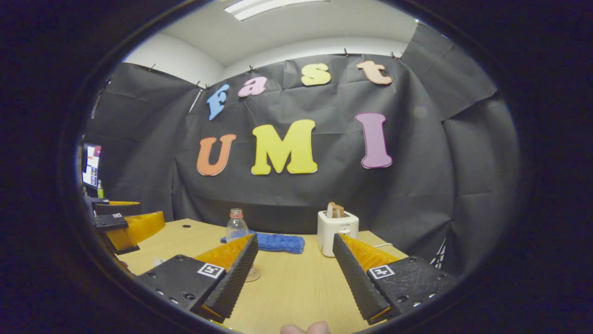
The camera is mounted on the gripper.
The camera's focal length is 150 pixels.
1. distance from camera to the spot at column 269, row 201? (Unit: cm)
73.7 cm.
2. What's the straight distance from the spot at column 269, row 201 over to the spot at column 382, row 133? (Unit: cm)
68.8 cm.
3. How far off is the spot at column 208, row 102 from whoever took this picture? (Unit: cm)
115.6 cm.
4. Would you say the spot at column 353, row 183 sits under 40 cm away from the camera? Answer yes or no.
No.
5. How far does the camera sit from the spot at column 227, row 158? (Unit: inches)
34.6 in.
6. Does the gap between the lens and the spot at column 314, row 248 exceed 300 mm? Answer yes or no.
Yes.
